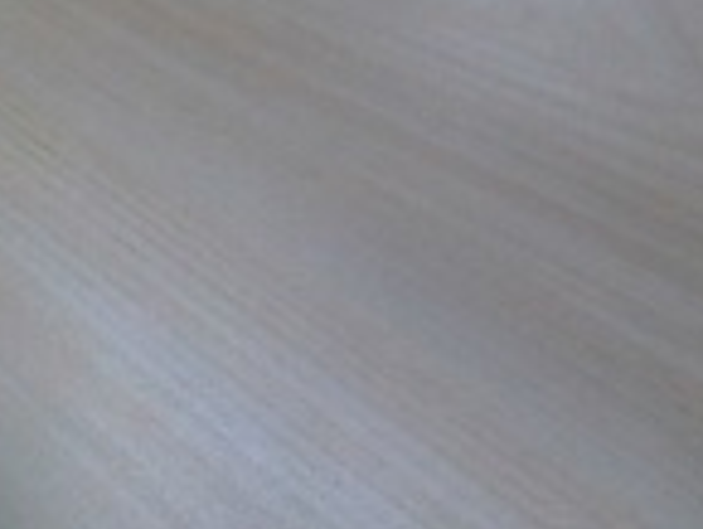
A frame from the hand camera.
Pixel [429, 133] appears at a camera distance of 7.0 inches.
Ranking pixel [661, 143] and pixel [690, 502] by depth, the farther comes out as pixel [661, 143].
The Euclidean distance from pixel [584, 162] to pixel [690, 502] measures 2.4 inches.
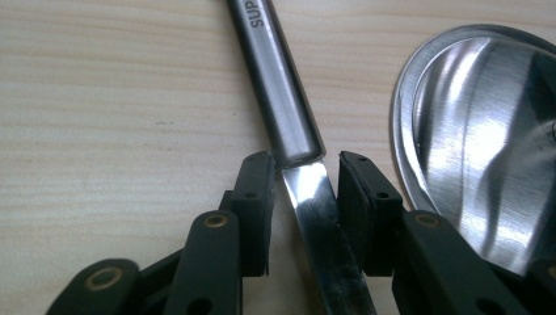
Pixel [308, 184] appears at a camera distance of 3.7 inches.
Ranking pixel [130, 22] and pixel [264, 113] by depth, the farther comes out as pixel [130, 22].
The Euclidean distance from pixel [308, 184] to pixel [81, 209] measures 3.3 inches.
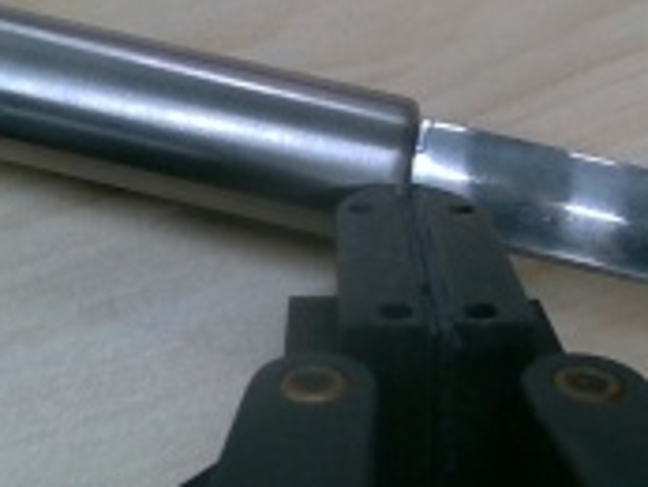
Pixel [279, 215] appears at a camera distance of 4.6 inches.
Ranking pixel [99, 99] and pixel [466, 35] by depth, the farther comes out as pixel [466, 35].
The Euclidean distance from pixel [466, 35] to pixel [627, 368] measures 3.2 inches.
